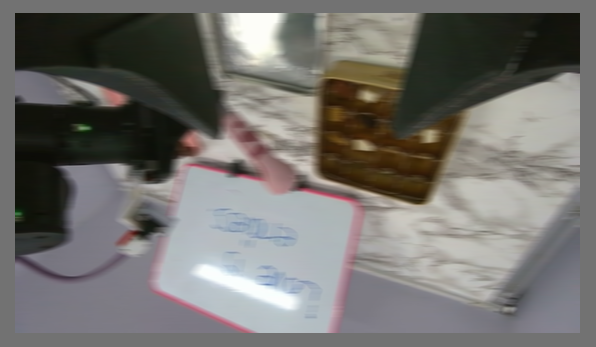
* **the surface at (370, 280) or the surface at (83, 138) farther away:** the surface at (370, 280)
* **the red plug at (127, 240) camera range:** 26.6 centimeters
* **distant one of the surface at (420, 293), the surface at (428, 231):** the surface at (420, 293)
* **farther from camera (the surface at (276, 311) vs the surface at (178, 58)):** the surface at (276, 311)
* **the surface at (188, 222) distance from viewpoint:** 64.5 centimeters
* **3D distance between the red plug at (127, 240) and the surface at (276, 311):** 36.8 centimeters
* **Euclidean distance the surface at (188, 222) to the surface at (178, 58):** 60.4 centimeters
